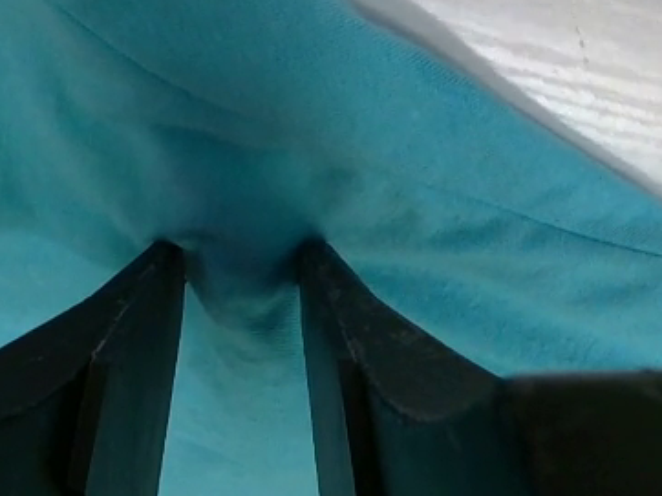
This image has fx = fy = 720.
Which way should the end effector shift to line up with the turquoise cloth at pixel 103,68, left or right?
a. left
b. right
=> a. left
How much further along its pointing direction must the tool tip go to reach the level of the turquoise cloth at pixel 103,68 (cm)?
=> 0.8 cm
